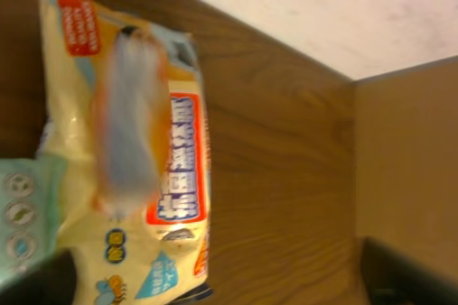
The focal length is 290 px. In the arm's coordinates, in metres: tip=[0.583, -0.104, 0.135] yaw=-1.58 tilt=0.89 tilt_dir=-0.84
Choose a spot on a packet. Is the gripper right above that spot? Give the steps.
Packet: pixel (137, 242)
Spot straight below the gripper: (109, 240)
Offset right in the picture: about 0.015 m
Offset up in the picture: about -0.002 m
Picture right, in the arm's axes = (cos(yaw), sin(yaw)) = (cos(-1.58), sin(-1.58)) = (-0.009, -1.000)
Picture up, in the arm's axes = (-sin(yaw), cos(yaw)) = (1.000, -0.009)
Move = offset right * picture right + offset up * picture up = 0.015 * (-0.009, -1.000) + (-0.002) * (1.000, -0.009) = (-0.002, -0.015) m
New position = tip + move = (0.583, -0.104) + (-0.002, -0.015) = (0.581, -0.119) m
Length of the move = sqrt((-0.002)^2 + (-0.015)^2) = 0.015 m
Lined up (within 0.02 m)? 0.015 < 0.02, so yes
